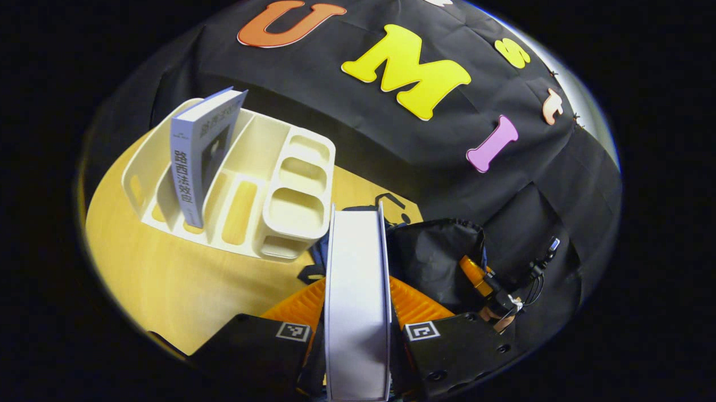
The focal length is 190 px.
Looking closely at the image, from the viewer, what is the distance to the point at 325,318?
0.083 meters

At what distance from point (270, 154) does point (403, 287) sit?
371 millimetres

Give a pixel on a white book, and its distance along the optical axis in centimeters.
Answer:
(356,292), 10.1 centimeters

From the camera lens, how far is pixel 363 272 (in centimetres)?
11.2

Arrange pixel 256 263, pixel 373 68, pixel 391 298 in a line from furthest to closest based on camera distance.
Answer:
pixel 373 68 > pixel 256 263 > pixel 391 298

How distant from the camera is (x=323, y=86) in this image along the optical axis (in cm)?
41.2

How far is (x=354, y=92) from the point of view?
43.8 cm

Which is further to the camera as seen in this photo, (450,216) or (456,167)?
(450,216)

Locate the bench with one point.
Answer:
[180, 281]

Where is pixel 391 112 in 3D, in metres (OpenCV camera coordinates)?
(0.106, -0.316, 0.496)

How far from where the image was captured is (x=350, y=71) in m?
0.383

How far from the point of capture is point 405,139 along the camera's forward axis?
1.891 feet

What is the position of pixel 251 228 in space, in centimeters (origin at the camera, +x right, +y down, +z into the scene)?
(-21.6, 6.3, 31.4)

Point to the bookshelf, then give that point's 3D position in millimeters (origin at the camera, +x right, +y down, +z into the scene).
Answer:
(277, 184), at (-118, -27, 244)

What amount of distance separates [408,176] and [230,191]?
0.612 m

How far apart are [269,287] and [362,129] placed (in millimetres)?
545

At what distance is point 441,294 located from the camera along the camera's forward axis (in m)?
0.306

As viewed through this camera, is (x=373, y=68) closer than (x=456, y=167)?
Yes

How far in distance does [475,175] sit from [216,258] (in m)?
0.849

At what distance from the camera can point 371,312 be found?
90 millimetres
